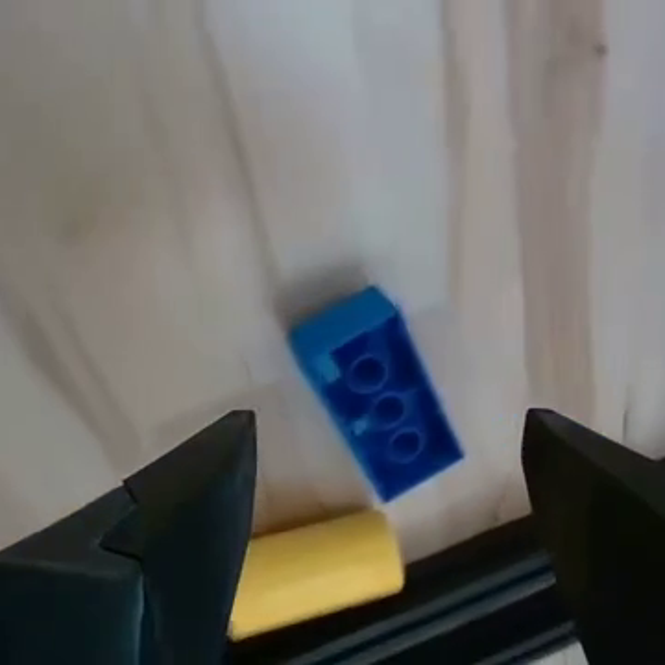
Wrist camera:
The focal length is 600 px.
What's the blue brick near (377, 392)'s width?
It measures about 3.2 cm.
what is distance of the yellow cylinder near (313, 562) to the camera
It's 20.1 cm away.
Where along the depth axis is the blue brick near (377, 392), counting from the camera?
Close to 18.0 cm.
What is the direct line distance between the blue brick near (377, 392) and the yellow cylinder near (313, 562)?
Around 6.6 cm, point to point.
